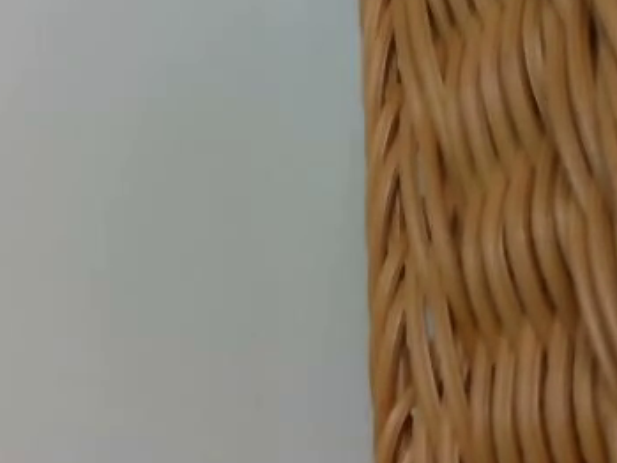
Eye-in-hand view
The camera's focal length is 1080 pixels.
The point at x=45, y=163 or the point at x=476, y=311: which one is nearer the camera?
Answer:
the point at x=476, y=311
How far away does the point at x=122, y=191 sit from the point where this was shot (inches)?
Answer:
12.1 inches
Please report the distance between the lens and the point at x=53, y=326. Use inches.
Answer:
11.2 inches
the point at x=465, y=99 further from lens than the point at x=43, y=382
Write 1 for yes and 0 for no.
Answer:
0
